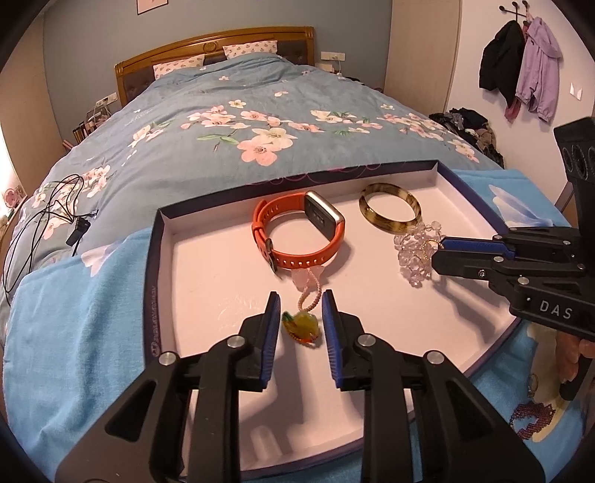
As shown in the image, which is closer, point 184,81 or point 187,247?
point 187,247

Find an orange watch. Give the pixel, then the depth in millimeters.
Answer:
(298, 234), 183 millimeters

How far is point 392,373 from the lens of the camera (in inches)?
2.37

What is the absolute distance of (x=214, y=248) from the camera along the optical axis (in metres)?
0.172

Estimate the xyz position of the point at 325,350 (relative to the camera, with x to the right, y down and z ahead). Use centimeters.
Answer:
(1.5, 6.5, 12.3)

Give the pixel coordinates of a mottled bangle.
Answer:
[389,212]

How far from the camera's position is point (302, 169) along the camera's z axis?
37.6cm

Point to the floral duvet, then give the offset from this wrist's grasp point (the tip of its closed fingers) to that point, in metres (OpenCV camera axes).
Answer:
[260,123], offset (-0.094, -0.314, 0.364)

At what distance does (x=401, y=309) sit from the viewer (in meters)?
0.140

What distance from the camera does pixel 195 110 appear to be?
563 millimetres

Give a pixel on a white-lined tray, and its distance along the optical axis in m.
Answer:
[208, 260], 0.165 m

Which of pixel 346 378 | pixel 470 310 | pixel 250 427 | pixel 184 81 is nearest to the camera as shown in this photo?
pixel 346 378

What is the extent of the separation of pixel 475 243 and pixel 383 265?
73 mm

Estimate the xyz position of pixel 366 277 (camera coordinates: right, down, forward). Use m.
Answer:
(0.048, 0.027, 0.157)

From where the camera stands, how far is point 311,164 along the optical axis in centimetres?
38.5

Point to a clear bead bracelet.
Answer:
(415, 253)

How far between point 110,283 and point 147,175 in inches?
10.81

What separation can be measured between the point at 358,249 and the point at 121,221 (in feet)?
1.136

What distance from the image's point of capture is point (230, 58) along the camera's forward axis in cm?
132.8

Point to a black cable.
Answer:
(45, 219)

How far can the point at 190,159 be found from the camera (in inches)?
14.03

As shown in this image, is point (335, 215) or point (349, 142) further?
point (349, 142)
